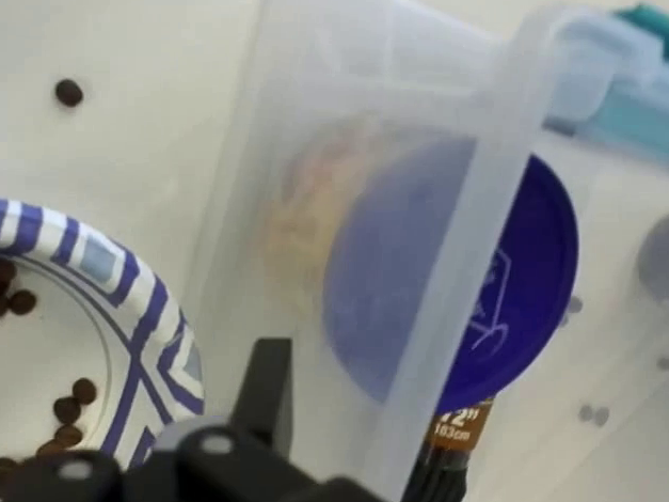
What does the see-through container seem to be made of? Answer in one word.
Plastic
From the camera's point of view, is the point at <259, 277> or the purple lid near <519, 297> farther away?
the point at <259, 277>
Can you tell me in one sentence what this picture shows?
A translucent plastic container is held over a pale surface, with a blue-purple disc partly behind it, a patterned plate holding small brown pieces on the left, and dark gripper parts at the bottom.
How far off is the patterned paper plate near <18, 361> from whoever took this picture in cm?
roughly 25.2cm
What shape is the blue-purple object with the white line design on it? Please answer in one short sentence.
It is round, like a disc.
